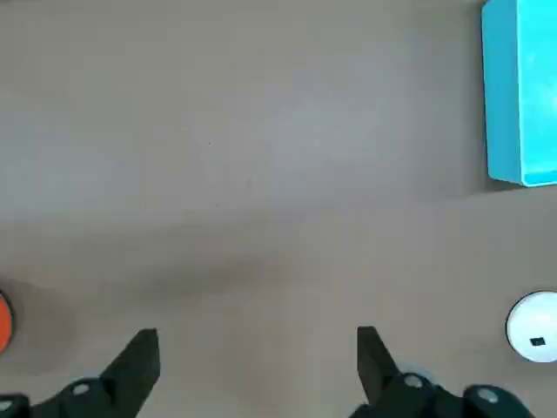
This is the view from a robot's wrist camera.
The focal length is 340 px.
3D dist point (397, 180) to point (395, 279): 176 millimetres
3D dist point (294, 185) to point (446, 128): 273 millimetres
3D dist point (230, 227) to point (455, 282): 414 millimetres
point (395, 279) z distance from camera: 602 millimetres
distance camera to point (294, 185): 582 millimetres
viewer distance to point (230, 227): 592 millimetres
